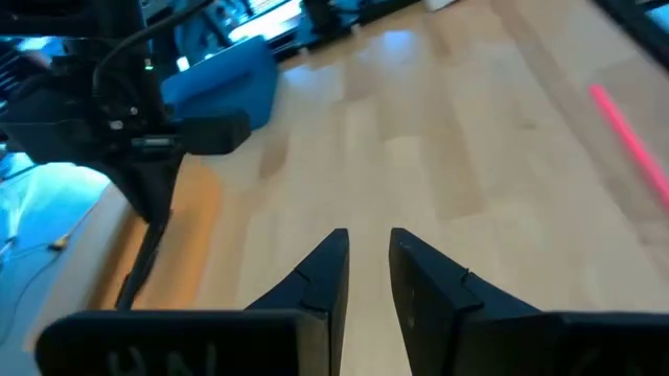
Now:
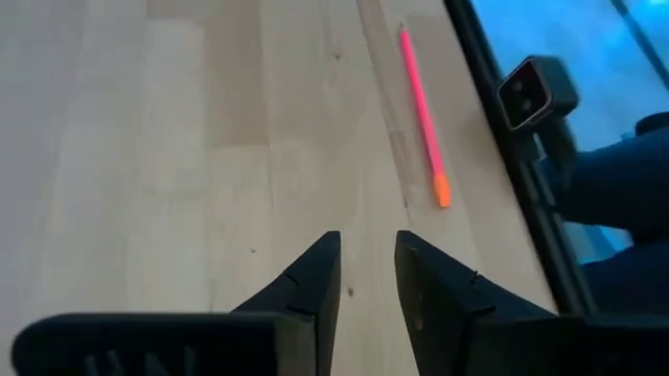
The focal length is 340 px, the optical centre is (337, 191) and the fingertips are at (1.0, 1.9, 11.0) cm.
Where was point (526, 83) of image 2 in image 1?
out of view
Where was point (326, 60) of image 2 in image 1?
[521, 131]
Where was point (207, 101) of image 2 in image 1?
[429, 189]
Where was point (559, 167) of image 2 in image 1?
out of view
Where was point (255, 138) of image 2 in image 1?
[473, 208]
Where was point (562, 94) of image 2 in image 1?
out of view
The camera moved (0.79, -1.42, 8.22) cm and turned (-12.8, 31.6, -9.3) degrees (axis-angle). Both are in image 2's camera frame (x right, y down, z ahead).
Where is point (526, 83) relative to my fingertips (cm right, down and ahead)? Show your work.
Same point in image 1: out of view, so can't triangulate
Depth by eye ≈ 25.9 cm
Right of the camera ≈ 14.6 cm
Down from the camera ≈ -8.4 cm
Offset = (right, down, depth) - fingertips = (14.6, -8.4, 25.9) - (1.0, 1.9, 11.0) = (13.6, -10.3, 14.9) cm
Would the fingertips close on that exact spot? no
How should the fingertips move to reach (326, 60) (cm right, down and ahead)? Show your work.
Same point in image 1: (521, 131)
Lens distortion: small, but there's too little parallax to triangulate reliably
Depth by eye ≈ 29.7 cm
Right of the camera ≈ -1.0 cm
Down from the camera ≈ -11.6 cm
Offset = (right, down, depth) - fingertips = (-1.0, -11.6, 29.7) - (1.0, 1.9, 11.0) = (-2.0, -13.5, 18.7) cm
Would the fingertips close on that exact spot? no
